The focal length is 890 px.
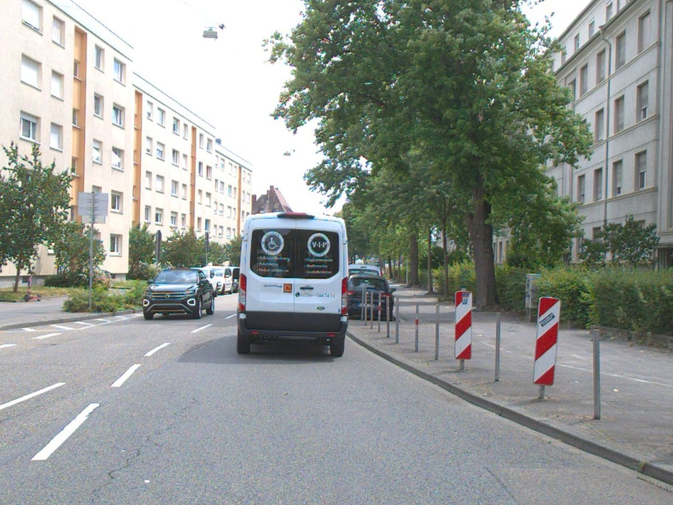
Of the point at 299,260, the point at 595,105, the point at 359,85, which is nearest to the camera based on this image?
the point at 299,260

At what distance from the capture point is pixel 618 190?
4567 centimetres

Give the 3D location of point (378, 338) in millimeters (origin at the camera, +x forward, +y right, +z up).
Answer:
(19088, 896, -1773)

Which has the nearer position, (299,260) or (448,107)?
(299,260)

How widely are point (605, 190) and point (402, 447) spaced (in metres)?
41.6

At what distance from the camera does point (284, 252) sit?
50.1ft

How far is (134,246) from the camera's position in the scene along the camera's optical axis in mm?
65054

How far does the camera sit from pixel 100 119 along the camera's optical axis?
5575cm

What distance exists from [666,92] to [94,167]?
1311 inches

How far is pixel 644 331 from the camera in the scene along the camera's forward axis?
18.6 m

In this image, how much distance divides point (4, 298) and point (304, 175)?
129 feet

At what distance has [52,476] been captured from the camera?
6.47 metres

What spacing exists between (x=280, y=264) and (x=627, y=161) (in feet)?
106

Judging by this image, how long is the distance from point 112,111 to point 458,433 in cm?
5280

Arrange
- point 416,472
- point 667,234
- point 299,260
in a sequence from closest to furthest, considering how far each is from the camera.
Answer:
point 416,472 < point 299,260 < point 667,234

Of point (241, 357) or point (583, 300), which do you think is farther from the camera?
point (583, 300)

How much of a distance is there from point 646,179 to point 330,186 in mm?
38229

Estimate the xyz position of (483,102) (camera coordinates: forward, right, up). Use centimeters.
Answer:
(2954, 482, 468)

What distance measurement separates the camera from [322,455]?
7.44 m

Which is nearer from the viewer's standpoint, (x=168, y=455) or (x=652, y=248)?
(x=168, y=455)

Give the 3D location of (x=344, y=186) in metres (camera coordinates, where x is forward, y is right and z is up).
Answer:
(72.81, 0.64, 5.14)

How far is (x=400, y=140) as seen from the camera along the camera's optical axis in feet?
102

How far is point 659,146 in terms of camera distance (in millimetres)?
39369
